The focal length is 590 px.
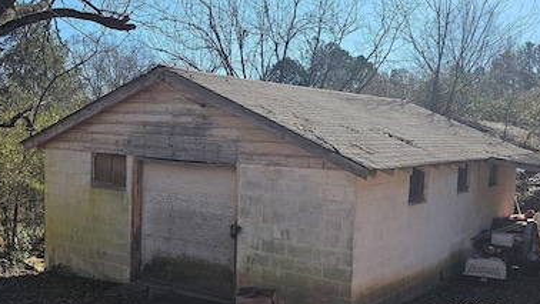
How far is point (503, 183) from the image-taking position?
1562 centimetres

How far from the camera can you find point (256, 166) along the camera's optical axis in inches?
371

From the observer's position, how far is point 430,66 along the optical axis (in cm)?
2882

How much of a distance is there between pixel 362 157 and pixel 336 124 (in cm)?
213

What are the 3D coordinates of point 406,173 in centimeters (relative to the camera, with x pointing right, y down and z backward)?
(232, 37, -1009)

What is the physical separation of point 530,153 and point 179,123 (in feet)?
36.3

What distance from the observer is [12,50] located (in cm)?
2335

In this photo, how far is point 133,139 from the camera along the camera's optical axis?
10.8 m

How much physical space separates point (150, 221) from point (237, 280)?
2.27 meters

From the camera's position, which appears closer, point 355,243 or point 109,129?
point 355,243

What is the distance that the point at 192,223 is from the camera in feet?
34.2

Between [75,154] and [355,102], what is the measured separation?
7015 mm

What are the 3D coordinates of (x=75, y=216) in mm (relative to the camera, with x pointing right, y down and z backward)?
(-3964, 1306, -11796)

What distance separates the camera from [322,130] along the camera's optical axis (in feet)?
31.3

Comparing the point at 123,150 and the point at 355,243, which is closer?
the point at 355,243

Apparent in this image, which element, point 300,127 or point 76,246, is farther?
point 76,246

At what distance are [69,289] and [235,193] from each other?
388cm

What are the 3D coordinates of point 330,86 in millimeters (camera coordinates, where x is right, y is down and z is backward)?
(3224, -3490, -31678)

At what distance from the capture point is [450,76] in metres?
29.2

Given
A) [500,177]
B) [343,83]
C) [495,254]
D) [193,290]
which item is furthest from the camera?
[343,83]

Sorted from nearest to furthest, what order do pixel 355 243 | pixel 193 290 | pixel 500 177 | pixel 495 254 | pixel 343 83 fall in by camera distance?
pixel 355 243 → pixel 193 290 → pixel 495 254 → pixel 500 177 → pixel 343 83

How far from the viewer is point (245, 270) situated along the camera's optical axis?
378 inches

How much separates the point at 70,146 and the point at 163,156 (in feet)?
8.24
